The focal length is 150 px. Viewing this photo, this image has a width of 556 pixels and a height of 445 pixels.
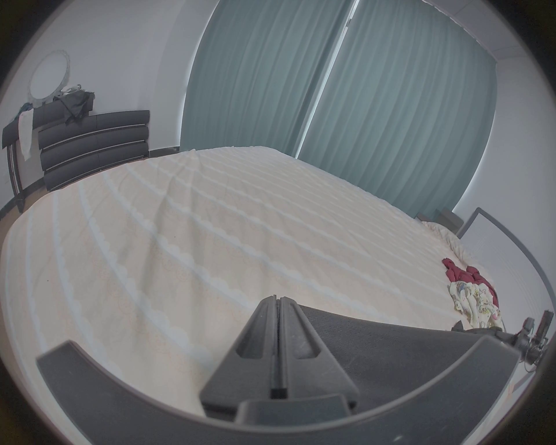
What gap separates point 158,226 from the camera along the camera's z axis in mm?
205

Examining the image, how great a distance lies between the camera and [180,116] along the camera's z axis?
1.434 meters

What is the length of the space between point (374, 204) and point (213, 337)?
926 mm

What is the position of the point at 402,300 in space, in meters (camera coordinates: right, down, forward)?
(0.258, 0.163, 0.233)

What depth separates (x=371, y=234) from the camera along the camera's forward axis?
0.433 m

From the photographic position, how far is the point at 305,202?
45.3cm

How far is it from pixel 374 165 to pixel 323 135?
541 millimetres

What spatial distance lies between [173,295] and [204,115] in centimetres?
198.4

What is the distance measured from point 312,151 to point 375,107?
714 millimetres

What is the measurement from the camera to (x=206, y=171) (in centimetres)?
42.5

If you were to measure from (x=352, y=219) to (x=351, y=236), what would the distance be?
4.78 inches

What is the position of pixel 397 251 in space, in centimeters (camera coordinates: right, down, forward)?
(38.5, 9.4, 39.9)

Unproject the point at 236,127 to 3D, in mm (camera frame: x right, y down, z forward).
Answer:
(-436, -1006, 1404)

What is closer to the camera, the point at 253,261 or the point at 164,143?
the point at 253,261

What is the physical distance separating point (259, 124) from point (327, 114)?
657 millimetres

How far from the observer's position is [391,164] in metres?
1.126

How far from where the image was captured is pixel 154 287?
0.445 feet

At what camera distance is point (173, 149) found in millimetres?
1630

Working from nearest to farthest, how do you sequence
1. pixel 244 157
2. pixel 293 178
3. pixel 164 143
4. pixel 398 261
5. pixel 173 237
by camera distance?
pixel 173 237 < pixel 398 261 < pixel 293 178 < pixel 244 157 < pixel 164 143

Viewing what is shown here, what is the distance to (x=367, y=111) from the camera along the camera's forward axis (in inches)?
38.82

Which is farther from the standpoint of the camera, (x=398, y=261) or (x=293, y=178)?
(x=293, y=178)

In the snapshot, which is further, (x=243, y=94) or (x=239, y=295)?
(x=243, y=94)

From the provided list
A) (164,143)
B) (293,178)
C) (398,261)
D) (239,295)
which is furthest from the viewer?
(164,143)
